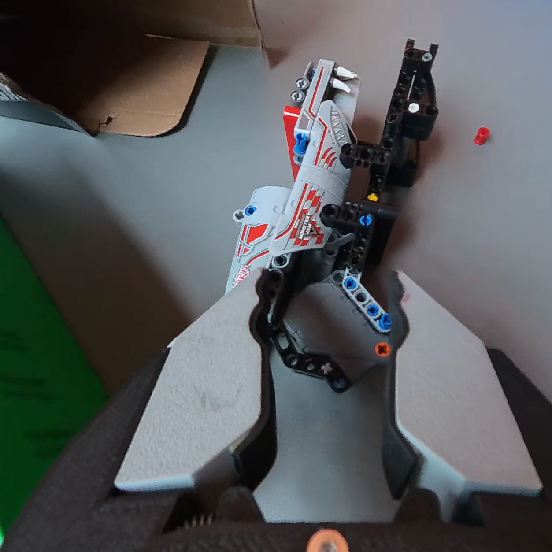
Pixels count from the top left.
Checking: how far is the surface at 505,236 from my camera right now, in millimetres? 195
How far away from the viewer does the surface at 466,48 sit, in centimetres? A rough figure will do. 25
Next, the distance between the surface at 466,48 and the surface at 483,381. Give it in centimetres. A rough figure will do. 27
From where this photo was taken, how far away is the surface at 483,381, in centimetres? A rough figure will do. 7
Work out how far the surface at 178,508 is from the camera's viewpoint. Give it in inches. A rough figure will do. 2
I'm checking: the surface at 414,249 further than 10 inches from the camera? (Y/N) N
